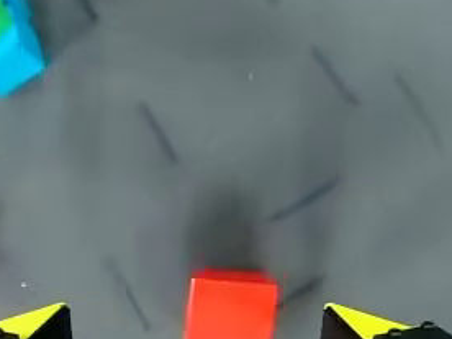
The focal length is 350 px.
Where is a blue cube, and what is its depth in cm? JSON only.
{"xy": [10, 61], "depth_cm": 14.0}
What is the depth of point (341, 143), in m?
0.145
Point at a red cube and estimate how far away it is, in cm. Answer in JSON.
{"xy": [233, 305], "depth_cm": 11.1}
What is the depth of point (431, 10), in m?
0.149
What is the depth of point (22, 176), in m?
0.153
